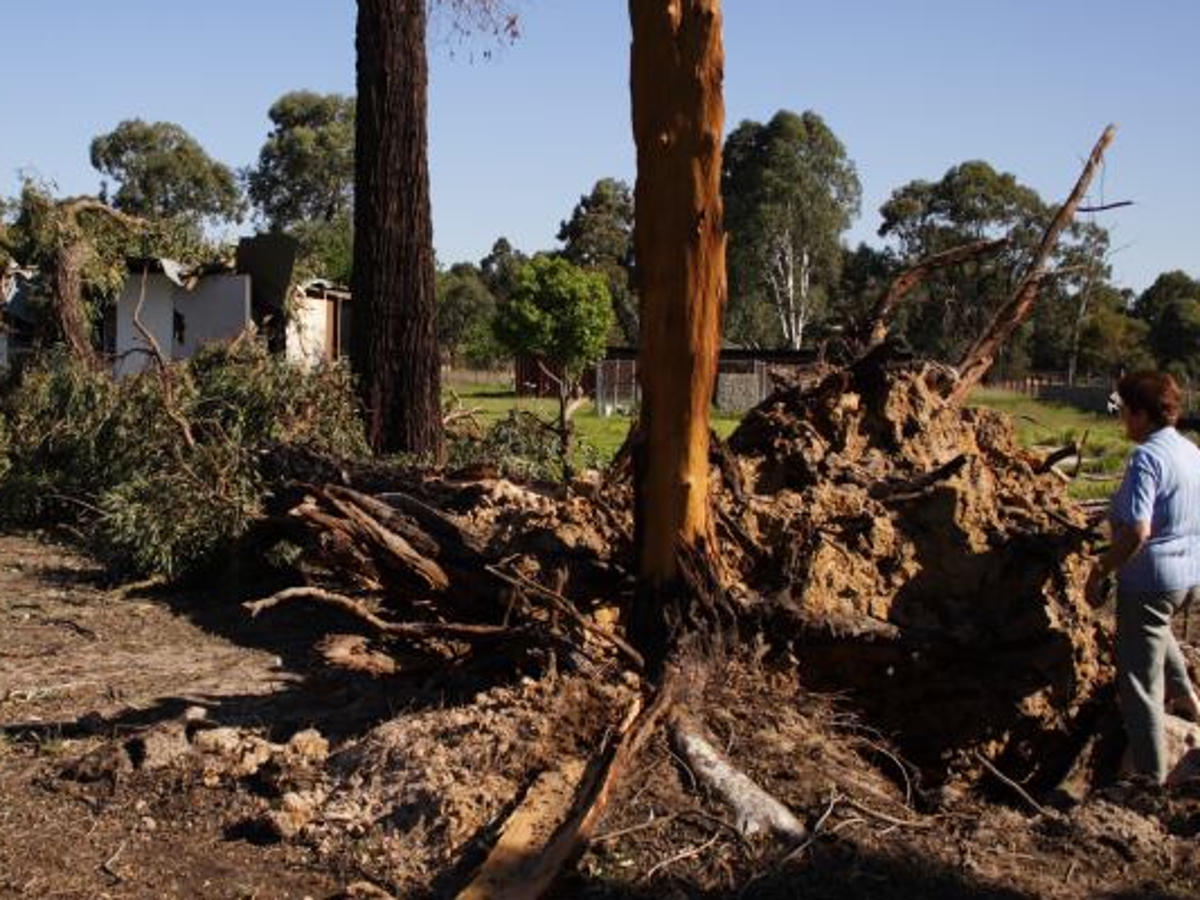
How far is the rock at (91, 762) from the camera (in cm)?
520.7
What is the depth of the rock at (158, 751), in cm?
525.8
